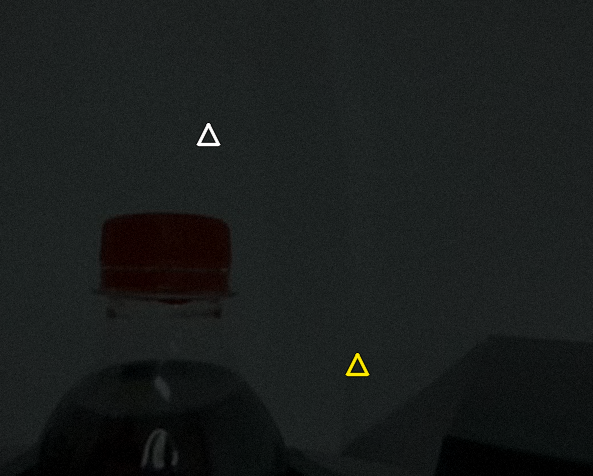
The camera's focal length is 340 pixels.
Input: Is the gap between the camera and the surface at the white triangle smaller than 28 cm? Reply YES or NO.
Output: NO
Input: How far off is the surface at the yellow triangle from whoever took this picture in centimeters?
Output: 51.0 cm
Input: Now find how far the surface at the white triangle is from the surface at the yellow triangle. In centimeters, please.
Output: 40.9 cm
